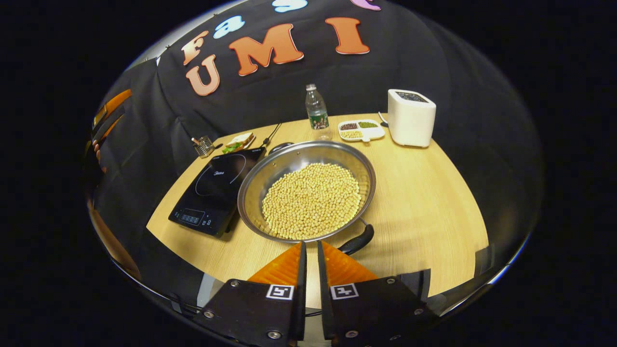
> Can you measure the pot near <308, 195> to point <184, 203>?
~35.6 centimeters
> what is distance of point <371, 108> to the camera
~65.7 centimeters
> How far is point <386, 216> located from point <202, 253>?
~38.5 centimeters
